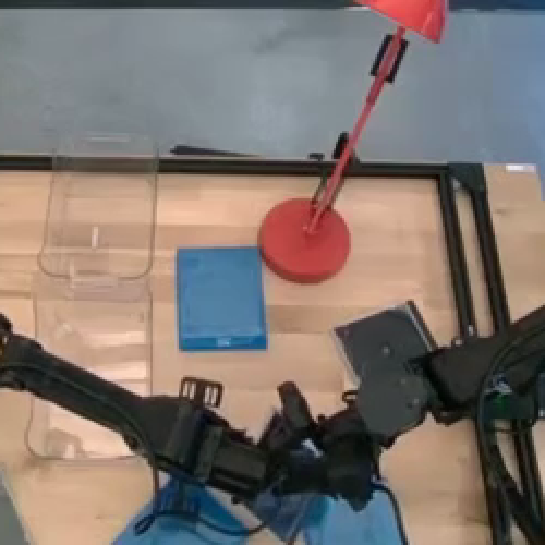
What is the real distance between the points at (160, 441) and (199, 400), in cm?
19.2
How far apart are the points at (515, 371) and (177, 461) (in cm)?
48.6
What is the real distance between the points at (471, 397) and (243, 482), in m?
0.270
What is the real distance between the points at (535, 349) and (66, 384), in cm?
49.0
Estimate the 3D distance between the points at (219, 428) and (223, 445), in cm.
2.3
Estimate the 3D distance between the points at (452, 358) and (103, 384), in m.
0.391
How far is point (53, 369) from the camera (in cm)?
70.5
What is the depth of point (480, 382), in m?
0.762
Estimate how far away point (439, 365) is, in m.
0.790
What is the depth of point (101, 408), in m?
0.713
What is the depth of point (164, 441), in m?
0.721
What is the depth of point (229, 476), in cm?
77.2
